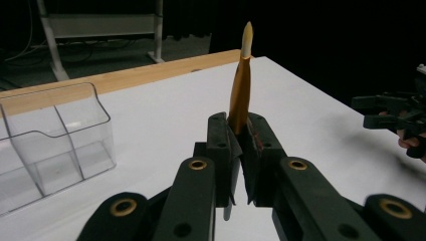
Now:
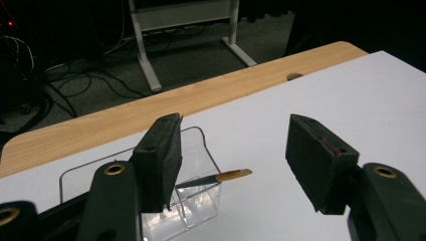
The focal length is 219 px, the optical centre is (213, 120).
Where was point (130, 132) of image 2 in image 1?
[28, 112]
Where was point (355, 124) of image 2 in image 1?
hidden
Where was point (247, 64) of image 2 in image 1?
hidden
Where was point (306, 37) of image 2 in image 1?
hidden
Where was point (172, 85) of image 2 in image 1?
hidden
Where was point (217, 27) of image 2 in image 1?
[143, 42]
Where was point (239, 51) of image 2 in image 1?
hidden
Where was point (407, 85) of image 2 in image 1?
[278, 79]
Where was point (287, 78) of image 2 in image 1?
[191, 71]
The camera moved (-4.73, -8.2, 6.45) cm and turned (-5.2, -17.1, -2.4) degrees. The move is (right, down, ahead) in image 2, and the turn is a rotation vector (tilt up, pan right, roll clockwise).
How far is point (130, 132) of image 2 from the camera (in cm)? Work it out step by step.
Match in image 1: (28, 112)
Lens distortion: small
Without the rotation = (28, 112) rotated by (5.2, 17.1, 2.4) degrees = (119, 90)
Disparity in y = 90 - 132 = -42 px
Pixels from centre = 90 - 120 = -30 px
Depth = (focal length × move down - pixels from centre × move ahead) / disparity = (219 × (-8.2) - (-30) × 6.45) / (-42) = (-1795.8 - (-193.5)) / (-42) = -1602.3 / (-42) = 38.1 cm
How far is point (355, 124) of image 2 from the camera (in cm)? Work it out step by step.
Match in image 1: hidden, so can't triangulate
Depth ≈ 37.1 cm
